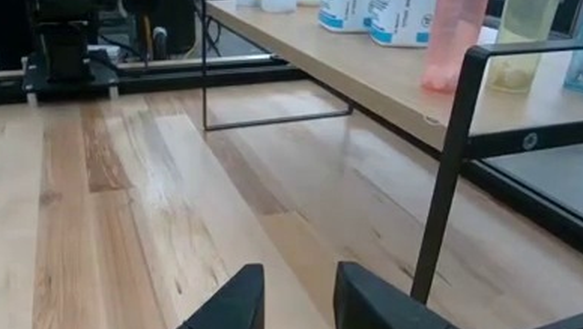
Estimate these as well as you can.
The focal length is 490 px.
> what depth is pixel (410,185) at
Roughly 490 mm.
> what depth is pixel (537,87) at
Roughly 275 mm.
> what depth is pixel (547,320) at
Roughly 324 mm.
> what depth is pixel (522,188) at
Roughly 475 mm.
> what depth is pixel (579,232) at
Roughly 413 mm.
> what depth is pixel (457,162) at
Roughly 208 mm.
